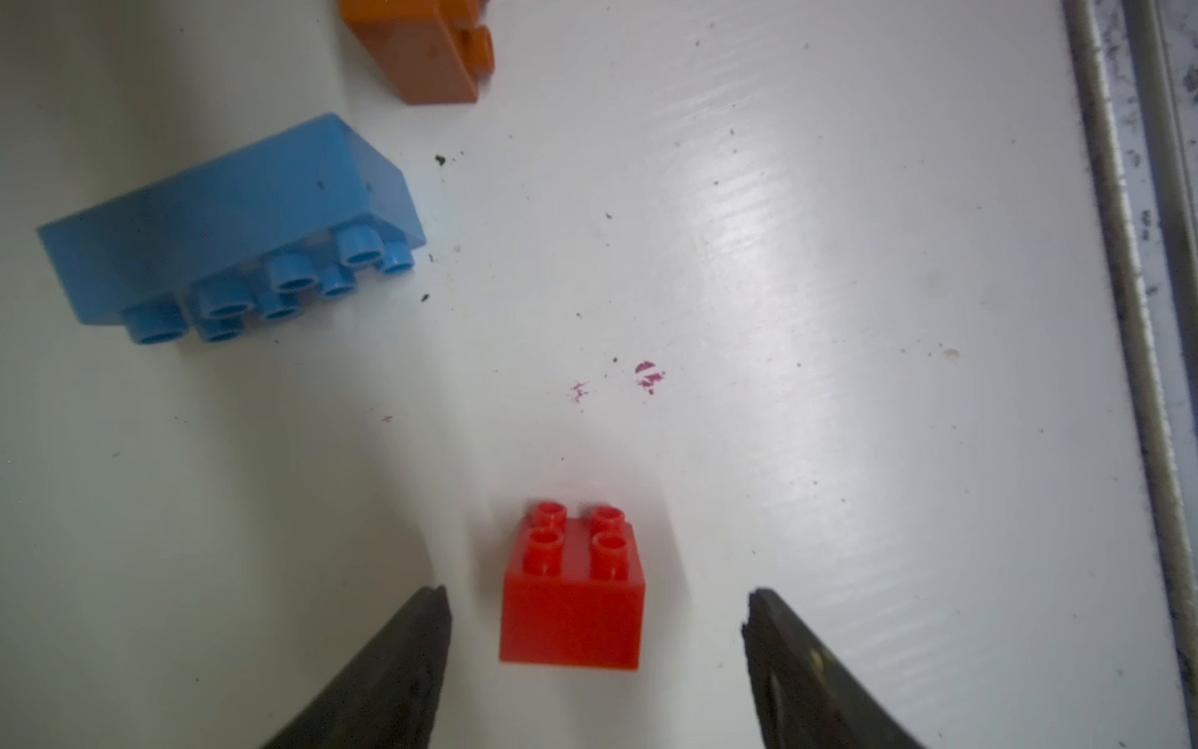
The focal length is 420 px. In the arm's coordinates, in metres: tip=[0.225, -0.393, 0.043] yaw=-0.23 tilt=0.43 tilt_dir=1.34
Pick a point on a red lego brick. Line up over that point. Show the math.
Red lego brick: at (571, 597)
Spot straight below the gripper: (597, 609)
Offset right in the picture ≈ -0.006 m
Offset up in the picture ≈ 0.005 m
Picture right, in the arm's axes = (cos(yaw), sin(yaw)) = (cos(-0.23), sin(-0.23)) = (0.974, -0.228)
Picture up, in the arm's axes = (-sin(yaw), cos(yaw)) = (0.228, 0.974)
Move = offset right · picture right + offset up · picture up = -0.006 · (0.974, -0.228) + 0.005 · (0.228, 0.974) = (-0.005, 0.006) m
New position = tip + move = (0.225, -0.393) + (-0.005, 0.006) = (0.220, -0.387) m
Length of the move = √((-0.005)² + 0.006²) = 0.008 m
Lined up already (within 0.02 m)? 0.008 < 0.02, so yes
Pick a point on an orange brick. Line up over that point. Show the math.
Orange brick: at (433, 50)
Spot straight below the gripper: (597, 609)
Offset right in the picture ≈ -0.035 m
Offset up in the picture ≈ 0.116 m
Picture right, in the arm's axes = (cos(yaw), sin(yaw)) = (cos(-0.23), sin(-0.23)) = (0.974, -0.228)
Picture up, in the arm's axes = (-sin(yaw), cos(yaw)) = (0.228, 0.974)
Move = offset right · picture right + offset up · picture up = -0.035 · (0.974, -0.228) + 0.116 · (0.228, 0.974) = (-0.008, 0.121) m
New position = tip + move = (0.225, -0.393) + (-0.008, 0.121) = (0.217, -0.272) m
Length of the move = √((-0.008)² + 0.121²) = 0.121 m
Lined up already (within 0.02 m)? 0.121 ≥ 0.02, so no
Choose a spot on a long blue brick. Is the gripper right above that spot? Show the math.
Long blue brick: at (227, 240)
Spot straight below the gripper: (597, 609)
Offset right in the picture ≈ -0.074 m
Offset up in the picture ≈ 0.076 m
Picture right, in the arm's axes = (cos(yaw), sin(yaw)) = (cos(-0.23), sin(-0.23)) = (0.974, -0.228)
Picture up, in the arm's axes = (-sin(yaw), cos(yaw)) = (0.228, 0.974)
Move = offset right · picture right + offset up · picture up = -0.074 · (0.974, -0.228) + 0.076 · (0.228, 0.974) = (-0.055, 0.091) m
New position = tip + move = (0.225, -0.393) + (-0.055, 0.091) = (0.170, -0.302) m
Length of the move = √((-0.055)² + 0.091²) = 0.106 m
Lined up (within 0.02 m)? 0.106 ≥ 0.02, so no
